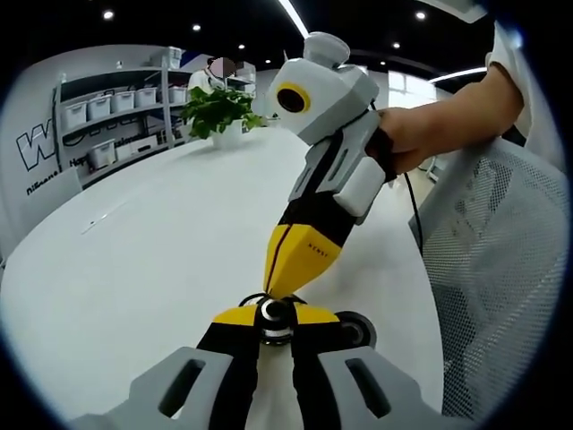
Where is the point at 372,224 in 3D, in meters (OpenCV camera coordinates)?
(0.125, 0.008, 0.244)

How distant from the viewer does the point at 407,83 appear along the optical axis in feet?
11.87

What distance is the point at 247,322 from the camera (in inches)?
3.30

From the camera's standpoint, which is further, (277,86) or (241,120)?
(241,120)

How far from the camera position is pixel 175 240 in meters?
0.22

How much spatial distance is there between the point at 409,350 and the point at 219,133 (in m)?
0.85

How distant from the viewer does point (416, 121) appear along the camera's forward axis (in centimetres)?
11.2

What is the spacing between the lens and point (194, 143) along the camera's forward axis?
1.08 metres

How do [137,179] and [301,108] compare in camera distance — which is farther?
[137,179]

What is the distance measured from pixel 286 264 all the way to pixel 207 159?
0.63 meters

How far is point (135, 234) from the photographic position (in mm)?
230

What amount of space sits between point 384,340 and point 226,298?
13.6cm

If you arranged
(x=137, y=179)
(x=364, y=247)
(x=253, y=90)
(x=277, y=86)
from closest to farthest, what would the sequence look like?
(x=277, y=86) < (x=364, y=247) < (x=137, y=179) < (x=253, y=90)

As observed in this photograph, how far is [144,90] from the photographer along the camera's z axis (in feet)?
4.43

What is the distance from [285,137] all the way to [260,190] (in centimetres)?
78.7

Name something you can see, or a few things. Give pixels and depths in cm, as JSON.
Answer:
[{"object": "small metal wheel", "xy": [276, 315], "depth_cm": 12.0}]

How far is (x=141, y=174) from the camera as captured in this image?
1.811 feet

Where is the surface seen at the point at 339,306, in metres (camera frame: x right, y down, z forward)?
(0.047, 0.073, 0.140)
